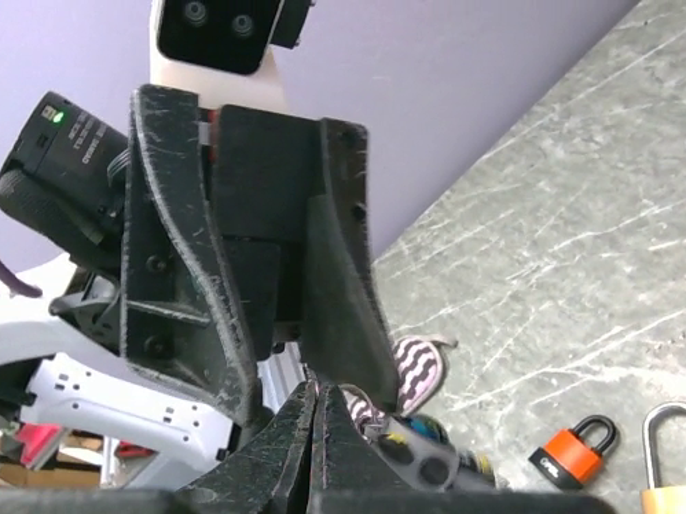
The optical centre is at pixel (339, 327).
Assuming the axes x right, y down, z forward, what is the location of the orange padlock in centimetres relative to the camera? 18.9, 11.1, 44.8
